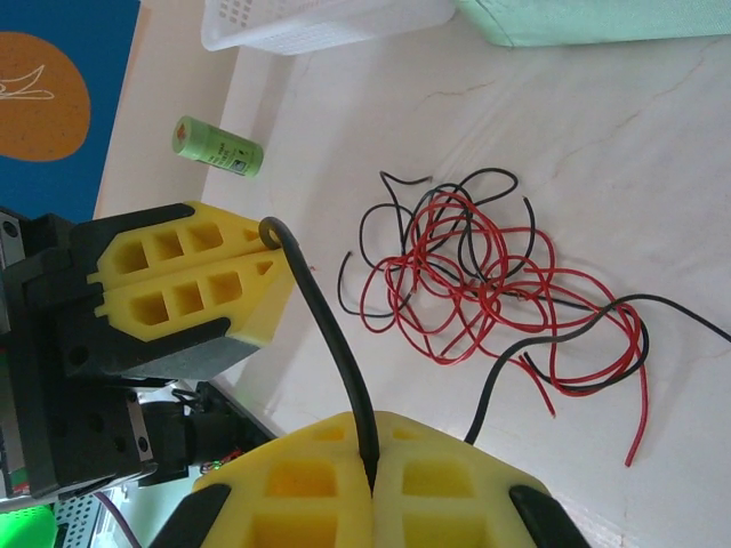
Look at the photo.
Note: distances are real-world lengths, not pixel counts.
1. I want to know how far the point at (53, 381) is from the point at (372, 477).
11.4 cm
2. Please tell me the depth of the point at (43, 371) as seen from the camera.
13.1 cm
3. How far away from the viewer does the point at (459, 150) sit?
40.7 cm
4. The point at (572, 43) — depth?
34.1 cm
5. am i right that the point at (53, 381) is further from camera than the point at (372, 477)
Yes
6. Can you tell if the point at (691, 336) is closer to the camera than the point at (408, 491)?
No
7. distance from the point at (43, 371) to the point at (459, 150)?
36.0 cm
